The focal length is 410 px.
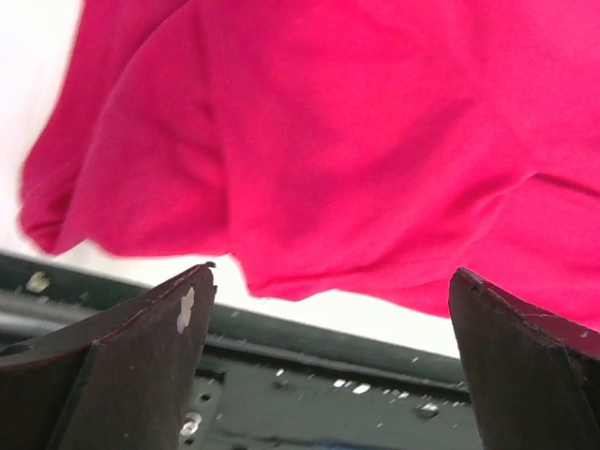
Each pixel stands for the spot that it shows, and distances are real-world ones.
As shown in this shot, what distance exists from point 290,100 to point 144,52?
6.7 cm

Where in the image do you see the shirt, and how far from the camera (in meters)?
(373,141), 0.211 meters

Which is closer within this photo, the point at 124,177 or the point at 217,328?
the point at 124,177

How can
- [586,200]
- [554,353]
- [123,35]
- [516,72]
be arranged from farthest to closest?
[586,200] → [516,72] → [123,35] → [554,353]

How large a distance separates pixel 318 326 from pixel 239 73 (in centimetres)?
16.2

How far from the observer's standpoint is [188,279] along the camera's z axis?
131 millimetres

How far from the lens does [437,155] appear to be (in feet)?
0.715

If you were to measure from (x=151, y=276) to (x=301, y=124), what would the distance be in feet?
0.403

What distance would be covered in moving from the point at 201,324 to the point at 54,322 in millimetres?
152

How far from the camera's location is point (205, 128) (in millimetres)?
199

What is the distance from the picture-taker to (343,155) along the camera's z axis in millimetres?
213

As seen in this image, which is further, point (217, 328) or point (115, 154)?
point (217, 328)

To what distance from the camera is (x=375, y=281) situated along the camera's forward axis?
24.9 cm

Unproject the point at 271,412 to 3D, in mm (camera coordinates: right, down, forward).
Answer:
(-20, 134, 289)

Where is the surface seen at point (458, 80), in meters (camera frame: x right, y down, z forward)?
(0.082, -0.075, 0.202)

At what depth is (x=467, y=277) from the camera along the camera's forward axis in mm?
127

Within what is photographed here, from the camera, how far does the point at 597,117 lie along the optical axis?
222 millimetres

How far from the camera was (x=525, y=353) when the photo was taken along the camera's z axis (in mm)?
86
